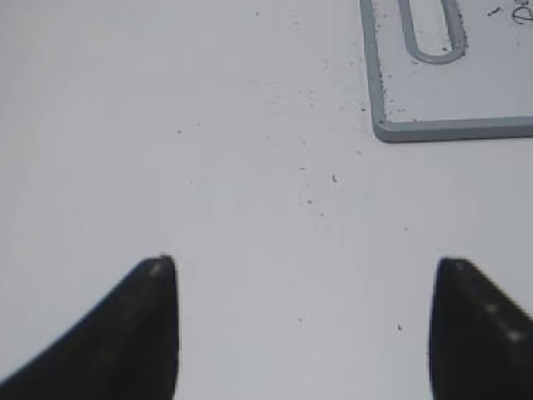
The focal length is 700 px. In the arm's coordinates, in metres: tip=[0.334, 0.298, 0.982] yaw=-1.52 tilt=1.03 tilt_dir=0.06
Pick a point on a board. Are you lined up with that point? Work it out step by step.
Board: at (499, 128)
Going straight down, the gripper lands: below the image
Gap right in the image: about 0.119 m
Gap up in the image: about 0.213 m
Image right, in the arm's axes = (cos(yaw), sin(yaw)) = (cos(-1.52), sin(-1.52)) = (0.051, -0.999)
Image up, in the arm's axes = (-sin(yaw), cos(yaw)) = (0.999, 0.051)
Move = gap right * image right + gap up * image up = 0.119 * (0.051, -0.999) + 0.213 * (0.999, 0.051) = (0.219, -0.108) m
Target = tip + move = (0.334, 0.298) + (0.219, -0.108) = (0.553, 0.190) m
Length of the move = sqrt(0.219^2 + (-0.108)^2) = 0.244 m
Lined up (within 0.02 m)? 0.244 >= 0.02, so no
